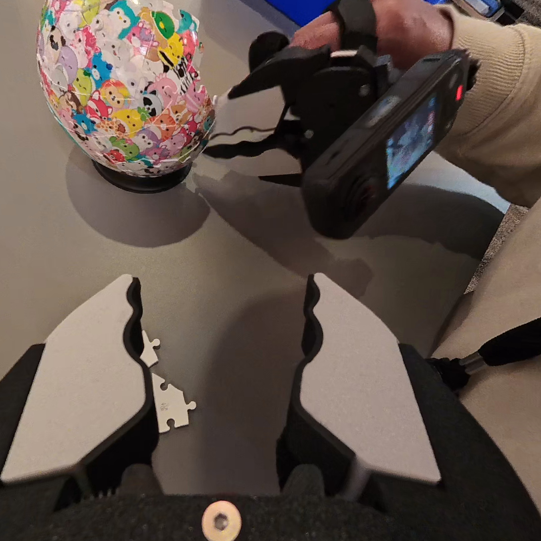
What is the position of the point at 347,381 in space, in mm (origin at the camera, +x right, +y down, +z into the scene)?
(18, 27, 79)

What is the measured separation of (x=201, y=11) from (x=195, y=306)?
1.228ft

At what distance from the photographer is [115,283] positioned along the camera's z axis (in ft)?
0.36

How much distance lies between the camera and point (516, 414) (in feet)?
0.72

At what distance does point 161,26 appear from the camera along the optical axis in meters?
0.19

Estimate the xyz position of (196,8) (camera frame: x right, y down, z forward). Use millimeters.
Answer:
(-96, -312, 409)

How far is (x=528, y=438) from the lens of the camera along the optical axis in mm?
207

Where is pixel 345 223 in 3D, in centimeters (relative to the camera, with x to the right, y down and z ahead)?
(3.5, -2.2, 17.2)

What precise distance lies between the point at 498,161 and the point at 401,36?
0.483 feet

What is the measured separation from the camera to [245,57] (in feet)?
1.31

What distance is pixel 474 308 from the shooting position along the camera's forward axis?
299 mm

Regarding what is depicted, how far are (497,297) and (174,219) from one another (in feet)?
0.88

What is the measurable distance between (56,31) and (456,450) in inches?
10.11

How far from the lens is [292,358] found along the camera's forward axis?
0.863ft

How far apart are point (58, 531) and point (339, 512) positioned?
0.04 metres

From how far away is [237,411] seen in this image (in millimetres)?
230

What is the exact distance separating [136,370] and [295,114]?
0.666 feet

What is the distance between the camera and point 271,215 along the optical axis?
31.7 centimetres
